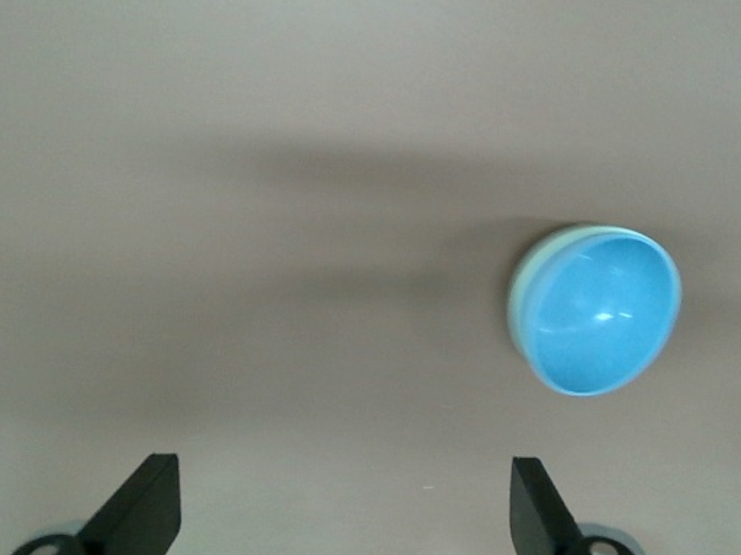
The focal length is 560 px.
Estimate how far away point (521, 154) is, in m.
0.458
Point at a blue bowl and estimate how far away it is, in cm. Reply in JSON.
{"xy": [596, 290], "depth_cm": 48.9}
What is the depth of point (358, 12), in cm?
41.0
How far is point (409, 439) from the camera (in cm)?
55.0
